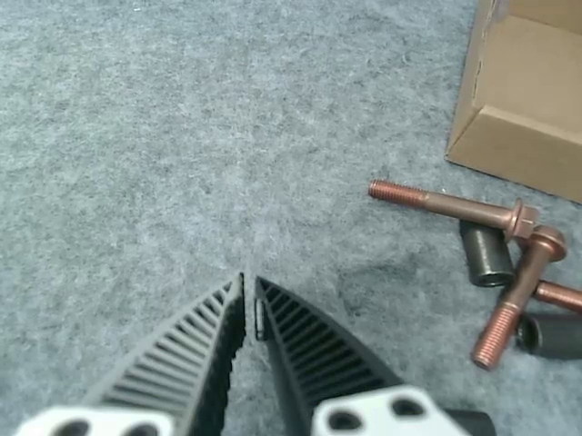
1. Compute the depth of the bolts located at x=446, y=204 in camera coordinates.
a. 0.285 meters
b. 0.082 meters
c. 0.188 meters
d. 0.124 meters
c
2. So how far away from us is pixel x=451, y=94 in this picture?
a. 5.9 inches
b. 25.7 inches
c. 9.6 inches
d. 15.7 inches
c
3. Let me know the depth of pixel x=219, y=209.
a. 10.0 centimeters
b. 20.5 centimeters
b
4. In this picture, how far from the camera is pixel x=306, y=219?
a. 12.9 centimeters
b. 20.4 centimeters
b
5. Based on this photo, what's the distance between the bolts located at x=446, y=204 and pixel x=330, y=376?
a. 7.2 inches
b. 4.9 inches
b
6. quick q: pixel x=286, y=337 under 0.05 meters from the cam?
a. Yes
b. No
b
